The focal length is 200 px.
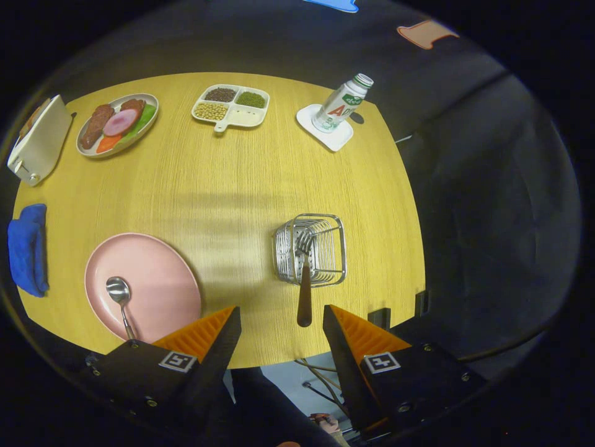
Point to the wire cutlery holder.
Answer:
(311, 249)

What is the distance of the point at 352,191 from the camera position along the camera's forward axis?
1.497 feet

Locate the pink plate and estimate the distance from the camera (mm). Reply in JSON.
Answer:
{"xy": [142, 287], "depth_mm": 233}

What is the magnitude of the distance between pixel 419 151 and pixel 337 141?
1.681 ft

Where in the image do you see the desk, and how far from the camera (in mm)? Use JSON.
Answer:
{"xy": [233, 180], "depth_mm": 348}

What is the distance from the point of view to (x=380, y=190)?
1.642ft

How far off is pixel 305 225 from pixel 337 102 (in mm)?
313

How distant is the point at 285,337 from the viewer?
1.016 feet

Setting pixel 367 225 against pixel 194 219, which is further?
pixel 367 225

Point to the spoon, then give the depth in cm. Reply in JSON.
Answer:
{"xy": [121, 298], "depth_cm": 20.1}

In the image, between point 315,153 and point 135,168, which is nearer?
point 135,168

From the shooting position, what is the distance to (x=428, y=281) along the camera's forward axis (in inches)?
30.70

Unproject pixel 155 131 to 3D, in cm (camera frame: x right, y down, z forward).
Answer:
(-29.2, -22.6, 30.5)

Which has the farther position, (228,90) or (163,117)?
(228,90)

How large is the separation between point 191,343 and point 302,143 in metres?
0.466

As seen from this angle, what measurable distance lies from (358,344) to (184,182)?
35.9 cm

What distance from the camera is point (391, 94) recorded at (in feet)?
1.833

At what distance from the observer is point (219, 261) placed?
302 millimetres

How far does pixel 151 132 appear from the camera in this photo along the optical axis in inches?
11.84

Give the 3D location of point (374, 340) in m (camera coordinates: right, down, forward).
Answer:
(0.044, 0.074, 0.089)

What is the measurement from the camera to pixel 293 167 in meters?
0.408

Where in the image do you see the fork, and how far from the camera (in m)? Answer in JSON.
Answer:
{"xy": [305, 279], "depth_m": 0.232}
